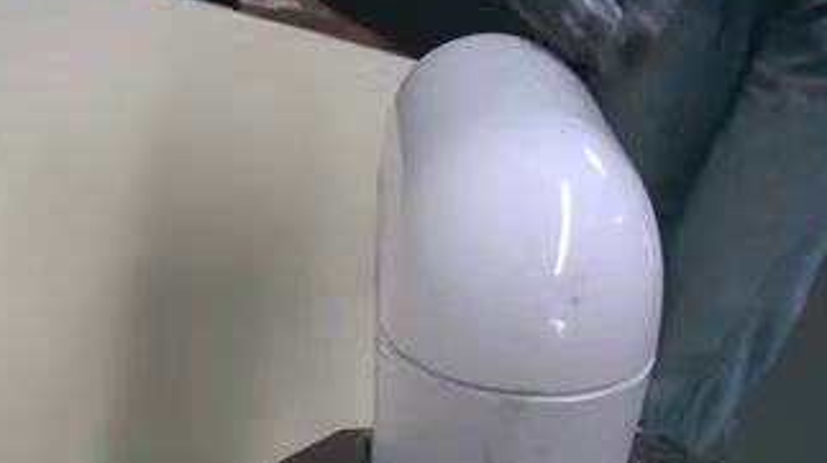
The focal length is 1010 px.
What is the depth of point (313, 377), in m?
0.266
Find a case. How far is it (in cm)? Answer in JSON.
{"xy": [513, 318], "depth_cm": 6.7}
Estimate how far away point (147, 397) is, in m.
0.237
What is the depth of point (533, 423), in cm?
6.8
